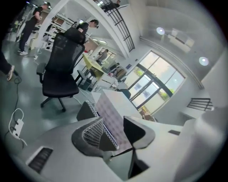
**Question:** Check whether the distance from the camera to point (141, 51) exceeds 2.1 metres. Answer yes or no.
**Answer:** yes

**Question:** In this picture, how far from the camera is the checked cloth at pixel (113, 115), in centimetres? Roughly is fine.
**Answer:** about 54 centimetres

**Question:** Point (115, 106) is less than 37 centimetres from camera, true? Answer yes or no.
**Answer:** no

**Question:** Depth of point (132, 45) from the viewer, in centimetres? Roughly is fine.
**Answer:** about 360 centimetres

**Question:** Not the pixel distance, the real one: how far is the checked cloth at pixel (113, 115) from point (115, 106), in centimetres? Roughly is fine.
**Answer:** about 10 centimetres

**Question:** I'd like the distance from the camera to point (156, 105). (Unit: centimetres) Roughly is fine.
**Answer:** about 304 centimetres

